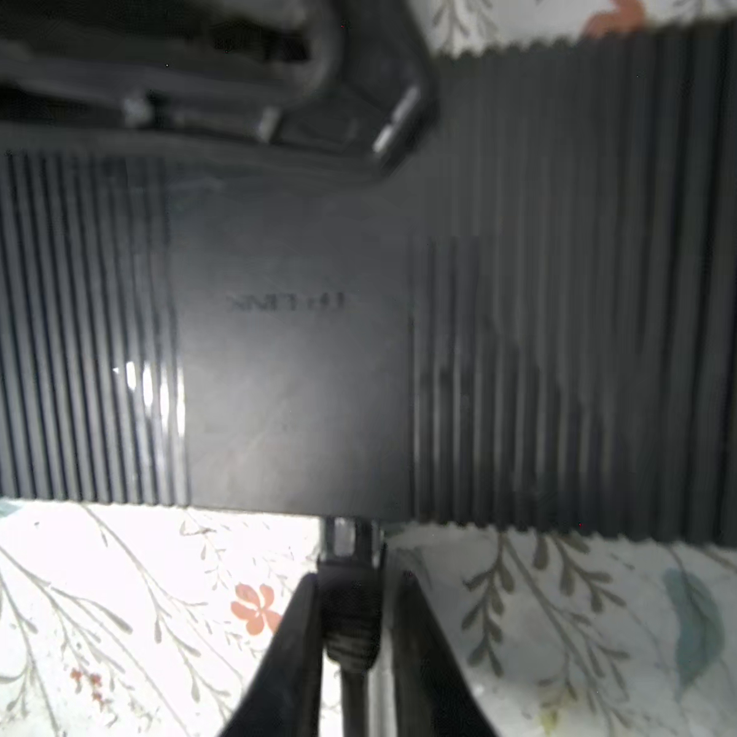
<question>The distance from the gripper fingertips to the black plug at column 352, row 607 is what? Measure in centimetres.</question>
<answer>1.5 centimetres</answer>
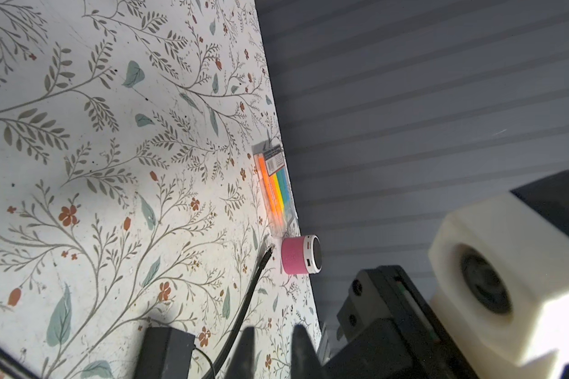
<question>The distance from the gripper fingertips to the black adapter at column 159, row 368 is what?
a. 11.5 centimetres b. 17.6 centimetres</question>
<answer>b</answer>
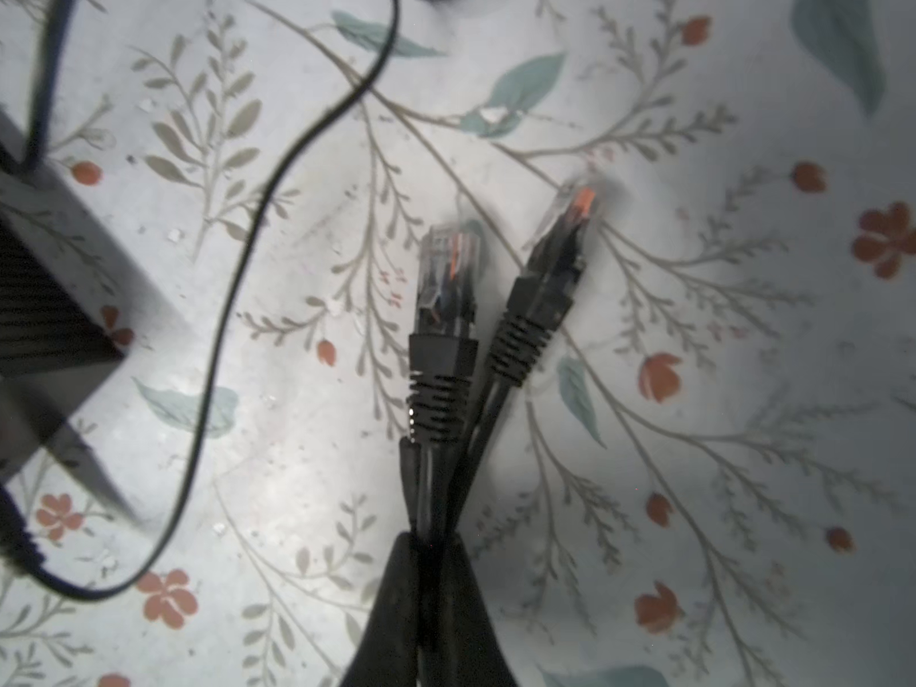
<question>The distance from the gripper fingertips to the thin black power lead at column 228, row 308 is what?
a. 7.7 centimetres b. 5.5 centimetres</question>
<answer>a</answer>
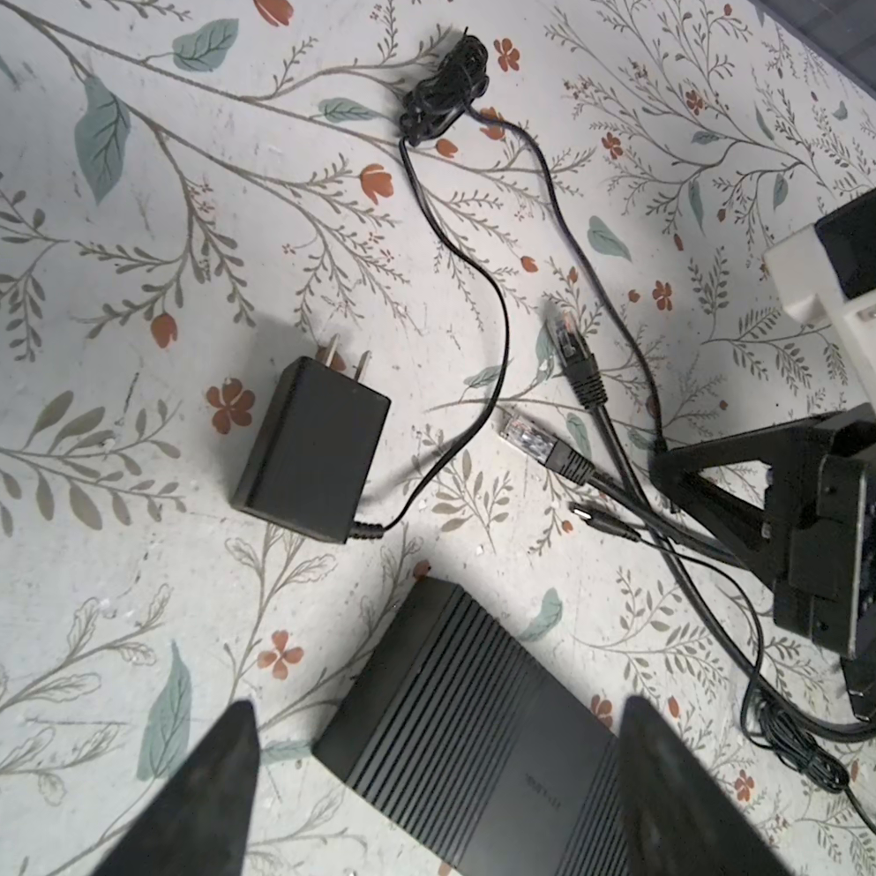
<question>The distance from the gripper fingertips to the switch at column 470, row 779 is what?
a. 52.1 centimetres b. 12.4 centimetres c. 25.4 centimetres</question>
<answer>b</answer>
